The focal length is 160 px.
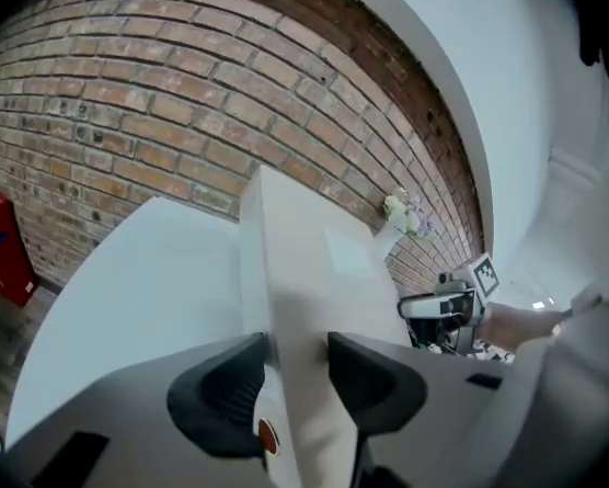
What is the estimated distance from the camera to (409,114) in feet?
1.329

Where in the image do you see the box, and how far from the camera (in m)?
(318, 263), 0.131 m

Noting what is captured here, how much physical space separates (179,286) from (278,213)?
22.0 centimetres

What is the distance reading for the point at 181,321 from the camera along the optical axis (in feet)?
0.597

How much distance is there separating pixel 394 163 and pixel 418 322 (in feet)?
1.605

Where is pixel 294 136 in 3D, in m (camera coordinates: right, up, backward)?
(-0.024, 0.272, -0.379)

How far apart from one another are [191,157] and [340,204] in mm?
446

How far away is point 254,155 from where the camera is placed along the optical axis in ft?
1.242

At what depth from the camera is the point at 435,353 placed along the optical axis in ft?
0.168

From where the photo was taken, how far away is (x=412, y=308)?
0.208 meters

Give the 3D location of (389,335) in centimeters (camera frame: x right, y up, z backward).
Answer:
(8.9, -9.3, -14.8)

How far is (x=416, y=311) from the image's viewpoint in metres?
0.206

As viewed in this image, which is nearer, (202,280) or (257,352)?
(257,352)

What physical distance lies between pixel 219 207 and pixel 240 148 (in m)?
0.169

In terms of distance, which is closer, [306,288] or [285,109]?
[306,288]

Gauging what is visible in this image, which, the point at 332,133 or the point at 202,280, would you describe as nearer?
the point at 202,280

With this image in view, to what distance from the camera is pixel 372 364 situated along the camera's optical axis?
0.183 feet

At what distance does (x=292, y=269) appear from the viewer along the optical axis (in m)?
0.116
